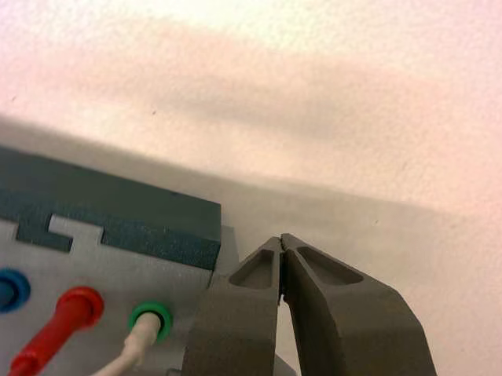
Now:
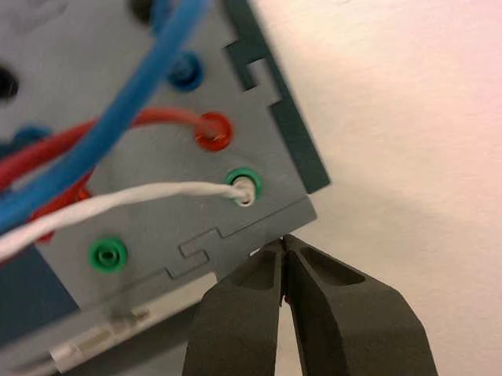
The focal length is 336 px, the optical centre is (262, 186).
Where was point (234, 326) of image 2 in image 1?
on the gripper
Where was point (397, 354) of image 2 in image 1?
on the gripper
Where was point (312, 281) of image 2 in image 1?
on the gripper
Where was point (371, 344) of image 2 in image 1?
on the gripper
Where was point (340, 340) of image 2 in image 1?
on the gripper
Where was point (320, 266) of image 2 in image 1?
on the gripper
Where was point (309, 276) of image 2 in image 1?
on the gripper
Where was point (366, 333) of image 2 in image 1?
on the gripper
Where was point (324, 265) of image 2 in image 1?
on the gripper
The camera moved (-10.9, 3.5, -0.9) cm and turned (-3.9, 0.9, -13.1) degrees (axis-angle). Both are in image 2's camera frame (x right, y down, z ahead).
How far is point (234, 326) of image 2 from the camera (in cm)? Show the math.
Same point in image 1: it moves with the camera, so can't triangulate
Estimated depth ≈ 7.1 cm
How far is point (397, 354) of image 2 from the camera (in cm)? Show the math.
Same point in image 1: it moves with the camera, so can't triangulate
Estimated depth ≈ 7.0 cm
